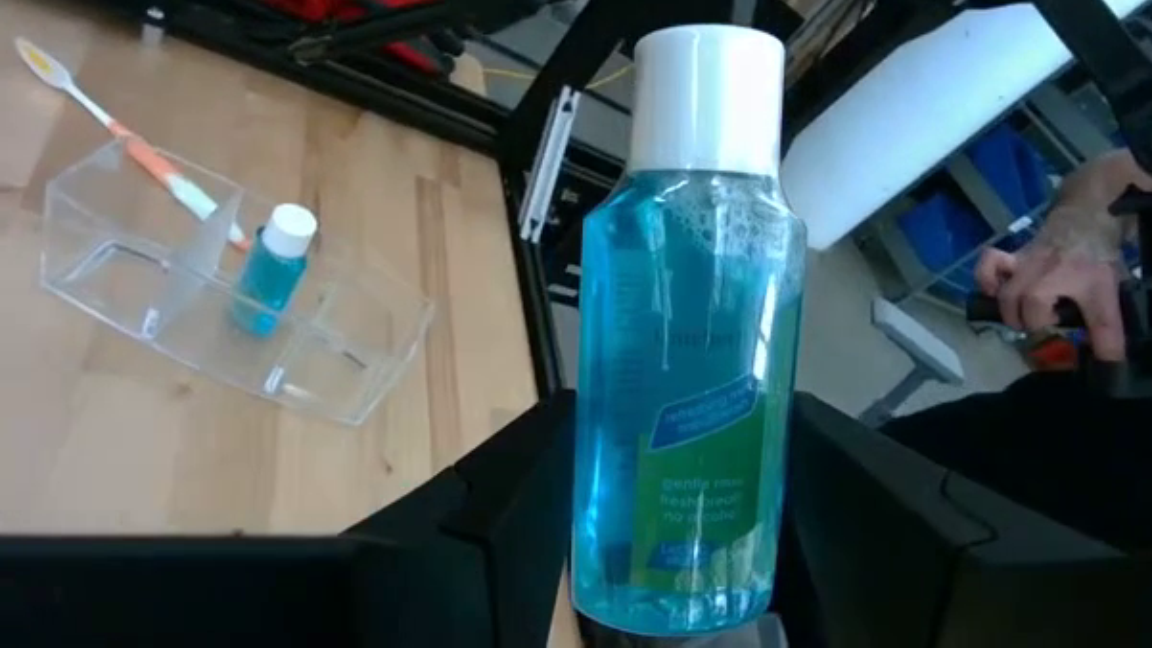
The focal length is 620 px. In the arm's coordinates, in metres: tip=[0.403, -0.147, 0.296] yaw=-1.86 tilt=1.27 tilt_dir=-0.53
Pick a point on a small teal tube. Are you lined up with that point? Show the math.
Small teal tube: at (275, 263)
Spot straight below the gripper: (676, 417)
Offset right in the picture ≈ -0.087 m
Offset up in the picture ≈ 0.204 m
Picture right, in the arm's axes = (cos(yaw), sin(yaw)) = (cos(-1.86), sin(-1.86)) = (-0.285, -0.958)
Picture up, in the arm's axes = (-sin(yaw), cos(yaw)) = (0.958, -0.285)
Move = offset right · picture right + offset up · picture up = -0.087 · (-0.285, -0.958) + 0.204 · (0.958, -0.285) = (0.220, 0.025) m
Target = tip + move = (0.403, -0.147) + (0.220, 0.025) = (0.623, -0.122) m
Length of the move = √(0.220² + 0.025²) = 0.221 m
Lined up (within 0.02 m)? 0.221 ≥ 0.02, so no
